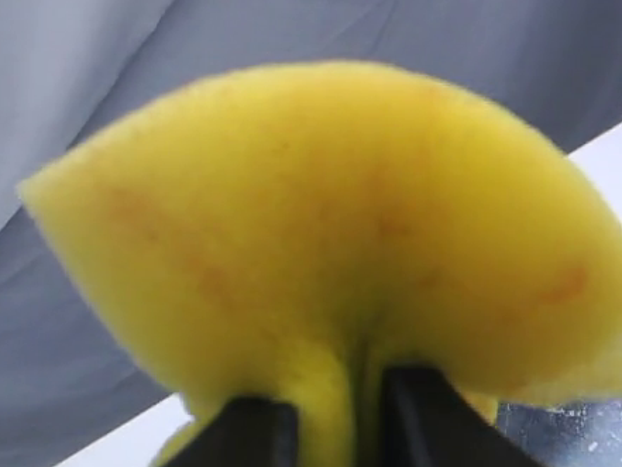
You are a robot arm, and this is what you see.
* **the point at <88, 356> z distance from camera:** 39.4 inches
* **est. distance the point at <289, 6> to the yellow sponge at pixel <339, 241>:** 30.5 inches
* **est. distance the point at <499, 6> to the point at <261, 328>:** 36.6 inches
